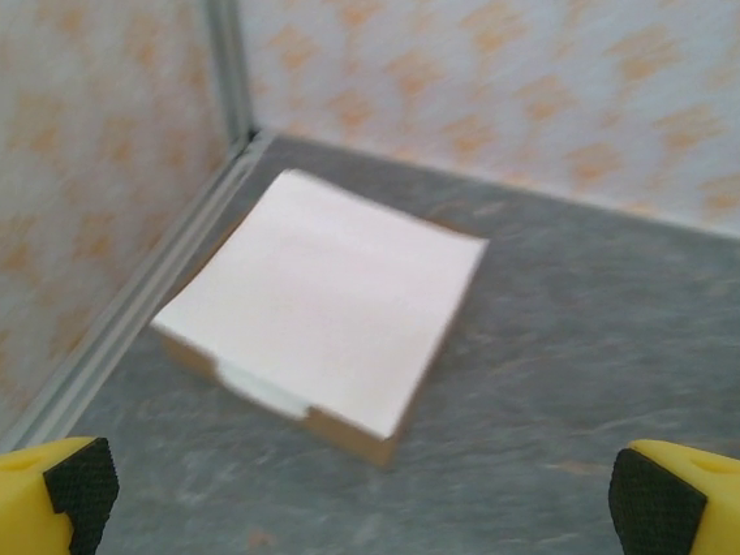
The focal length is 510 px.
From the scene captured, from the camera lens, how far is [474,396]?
0.427 metres

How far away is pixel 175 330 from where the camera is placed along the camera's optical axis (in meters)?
0.384

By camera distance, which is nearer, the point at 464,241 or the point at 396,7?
the point at 464,241

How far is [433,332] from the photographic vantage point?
392 mm

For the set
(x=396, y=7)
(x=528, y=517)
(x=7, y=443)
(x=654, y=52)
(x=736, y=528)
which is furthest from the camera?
(x=396, y=7)

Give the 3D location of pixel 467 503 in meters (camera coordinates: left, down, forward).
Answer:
(-0.070, 0.164, 0.374)

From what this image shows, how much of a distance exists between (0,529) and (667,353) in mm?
508

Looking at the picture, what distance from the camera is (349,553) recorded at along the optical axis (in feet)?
1.145

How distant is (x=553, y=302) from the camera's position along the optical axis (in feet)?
1.617

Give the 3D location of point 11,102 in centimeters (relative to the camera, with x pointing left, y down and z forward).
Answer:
(25.6, -12.5, 35.5)

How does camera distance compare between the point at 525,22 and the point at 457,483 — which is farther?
the point at 525,22

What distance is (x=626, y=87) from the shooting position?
0.505 meters

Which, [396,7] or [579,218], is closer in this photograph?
[396,7]

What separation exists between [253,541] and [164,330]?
165 mm

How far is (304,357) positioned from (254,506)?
111mm

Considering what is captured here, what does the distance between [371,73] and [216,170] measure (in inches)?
9.20

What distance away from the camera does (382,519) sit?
1.192 feet

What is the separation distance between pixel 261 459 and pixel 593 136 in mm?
462

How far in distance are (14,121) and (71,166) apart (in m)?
0.065

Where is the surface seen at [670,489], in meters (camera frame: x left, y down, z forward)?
(-0.046, 0.033, 0.079)

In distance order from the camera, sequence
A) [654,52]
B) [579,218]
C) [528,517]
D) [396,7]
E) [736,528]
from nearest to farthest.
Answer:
1. [736,528]
2. [528,517]
3. [654,52]
4. [396,7]
5. [579,218]

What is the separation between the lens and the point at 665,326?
0.481 metres

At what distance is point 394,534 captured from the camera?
14.08 inches
